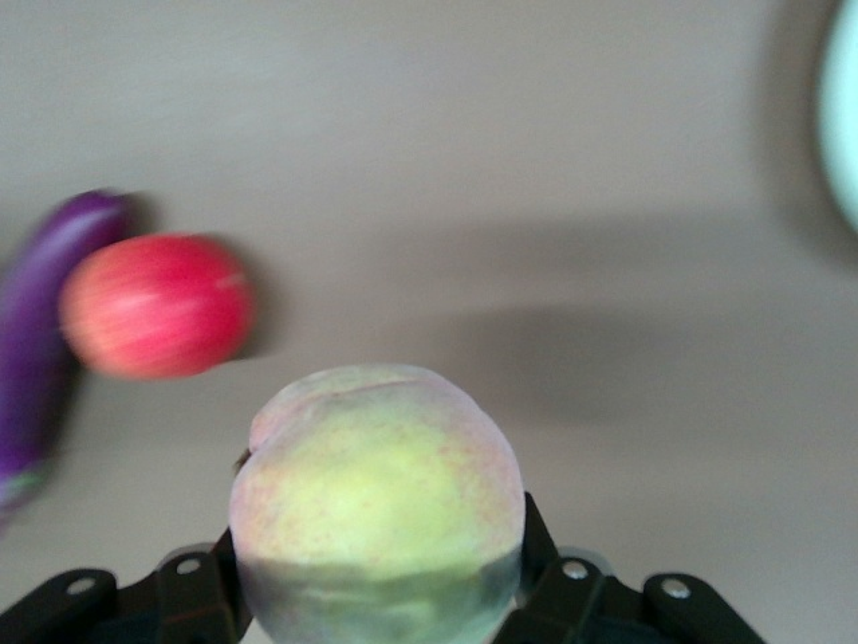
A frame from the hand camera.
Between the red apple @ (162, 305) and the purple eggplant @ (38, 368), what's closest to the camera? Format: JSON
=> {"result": "red apple"}
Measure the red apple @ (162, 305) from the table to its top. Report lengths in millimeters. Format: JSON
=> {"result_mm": 66}
